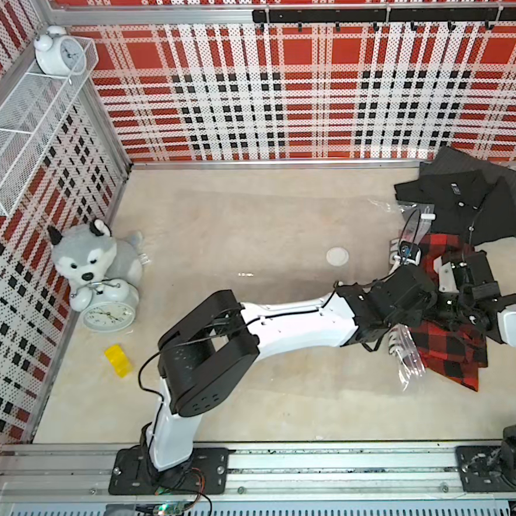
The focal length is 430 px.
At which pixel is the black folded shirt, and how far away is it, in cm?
(475, 199), 111.2 cm
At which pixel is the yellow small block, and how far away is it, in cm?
(120, 363), 84.0 cm
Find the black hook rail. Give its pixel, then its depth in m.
(488, 15), 0.899 m
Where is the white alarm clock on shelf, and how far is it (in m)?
(59, 53), 0.810 m
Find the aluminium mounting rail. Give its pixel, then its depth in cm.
(20, 471), 78.8 cm
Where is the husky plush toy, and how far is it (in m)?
(88, 253), 0.824 m
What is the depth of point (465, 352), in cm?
84.5
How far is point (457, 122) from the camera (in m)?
1.194
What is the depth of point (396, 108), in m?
1.168
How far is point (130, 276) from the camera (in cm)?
96.2
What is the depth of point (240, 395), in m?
0.833
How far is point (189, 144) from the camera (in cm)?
124.3
